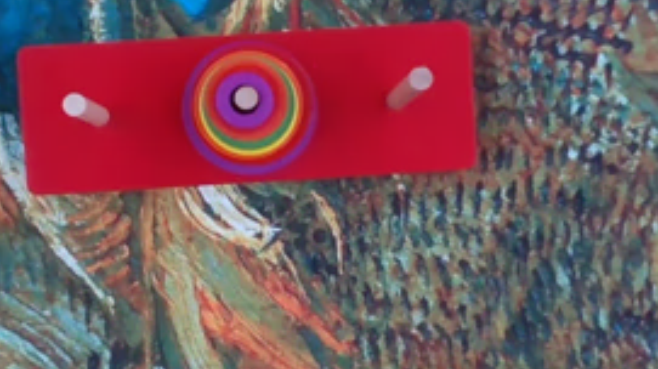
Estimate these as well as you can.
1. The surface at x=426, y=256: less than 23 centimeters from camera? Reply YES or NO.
NO
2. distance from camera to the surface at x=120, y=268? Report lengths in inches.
17.2 inches
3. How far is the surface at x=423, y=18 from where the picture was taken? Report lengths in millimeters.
447 millimeters
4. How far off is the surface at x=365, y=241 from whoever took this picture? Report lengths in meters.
0.446 meters
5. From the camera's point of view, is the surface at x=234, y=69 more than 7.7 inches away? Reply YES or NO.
YES
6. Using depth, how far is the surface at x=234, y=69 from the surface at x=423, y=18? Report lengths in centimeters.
9.9 centimeters
